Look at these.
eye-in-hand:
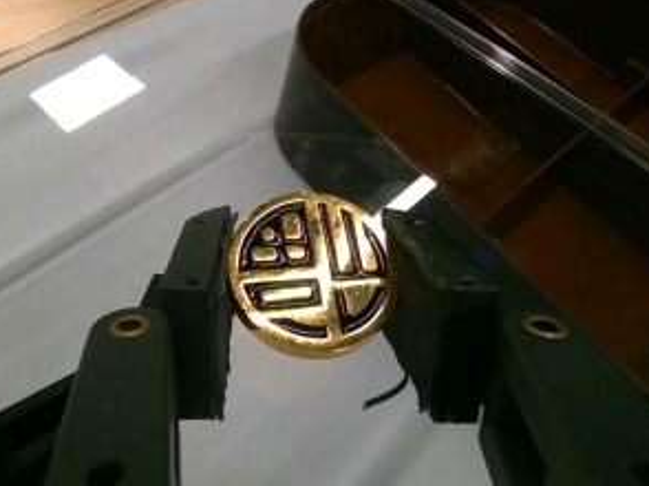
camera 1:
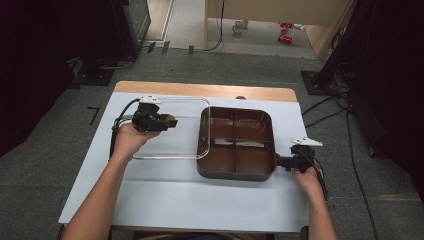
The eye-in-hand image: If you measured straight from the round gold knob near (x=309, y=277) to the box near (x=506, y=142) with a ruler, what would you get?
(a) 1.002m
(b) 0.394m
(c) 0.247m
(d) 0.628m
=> c
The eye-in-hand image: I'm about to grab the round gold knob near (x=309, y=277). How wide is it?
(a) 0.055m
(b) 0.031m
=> b
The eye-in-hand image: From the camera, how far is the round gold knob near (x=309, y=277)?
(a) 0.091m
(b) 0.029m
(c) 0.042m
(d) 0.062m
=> a
